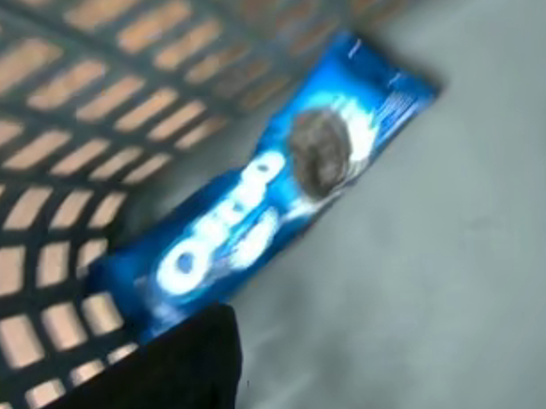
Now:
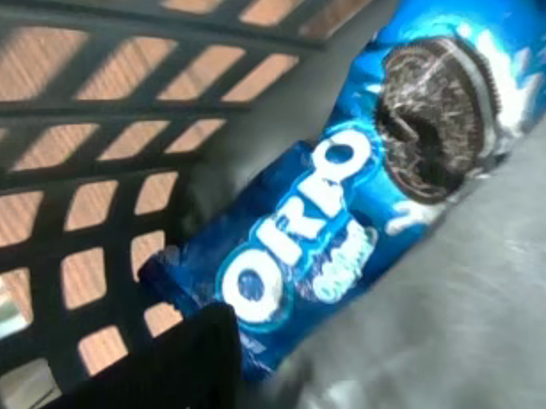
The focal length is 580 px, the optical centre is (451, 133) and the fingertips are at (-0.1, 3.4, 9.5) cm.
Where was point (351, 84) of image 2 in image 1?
[269, 132]
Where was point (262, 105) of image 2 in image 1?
[193, 155]
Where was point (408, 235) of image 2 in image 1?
[299, 222]
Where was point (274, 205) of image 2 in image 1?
[210, 206]
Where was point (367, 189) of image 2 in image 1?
[278, 190]
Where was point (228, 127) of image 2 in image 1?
[169, 166]
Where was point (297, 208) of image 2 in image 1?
[228, 206]
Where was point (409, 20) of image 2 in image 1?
[305, 99]
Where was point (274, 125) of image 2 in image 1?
[198, 169]
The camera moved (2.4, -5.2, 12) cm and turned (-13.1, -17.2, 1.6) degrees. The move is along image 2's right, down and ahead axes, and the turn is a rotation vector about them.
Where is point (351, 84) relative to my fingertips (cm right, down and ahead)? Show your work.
In image 1: (269, 132)
Lens distortion: small
Without the rotation = (269, 132) rotated by (13.1, 17.2, -1.6) degrees = (445, 2)
Parallax in x = 445 - 351 = 94 px
Pixels from centre = 445 - 451 = -6 px
Depth = (focal length * move right - pixels from centre * move ahead) / parallax = (580 * 2.4 - (-6) * 12) / 94 = (1392 - (-72)) / 94 = 1464 / 94 = 15.6 cm
Right of the camera = (x - centre x) * depth / focal length = (351 - 451) * 15.6 / 580 = -2.7 cm
Down from the camera = (y - centre y) * depth / focal length = (84 - 133) * 15.6 / 580 = -1.3 cm
Offset = (right, down, depth) - fingertips = (-2.7, -1.3, 15.6) - (-0.1, 3.4, 9.5) = (-2.6, -4.7, 6.1) cm
Would the fingertips close on that exact spot? no
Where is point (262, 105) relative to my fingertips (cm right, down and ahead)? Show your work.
In image 1: (193, 155)
Lens distortion: small
Without the rotation = (193, 155) rotated by (13.1, 17.2, -1.6) degrees = (379, 28)
Parallax in x = 379 - 262 = 117 px
Pixels from centre = 379 - 451 = -72 px
Depth = (focal length * move right - pixels from centre * move ahead) / parallax = (580 * 2.4 - (-72) * 12) / 117 = (1392 - (-864)) / 117 = 2256 / 117 = 19.3 cm
Right of the camera = (x - centre x) * depth / focal length = (262 - 451) * 19.3 / 580 = -6.3 cm
Down from the camera = (y - centre y) * depth / focal length = (105 - 133) * 19.3 / 580 = -0.9 cm
Offset = (right, down, depth) - fingertips = (-6.3, -0.9, 19.3) - (-0.1, 3.4, 9.5) = (-6.2, -4.3, 9.8) cm
Would the fingertips close on that exact spot? no
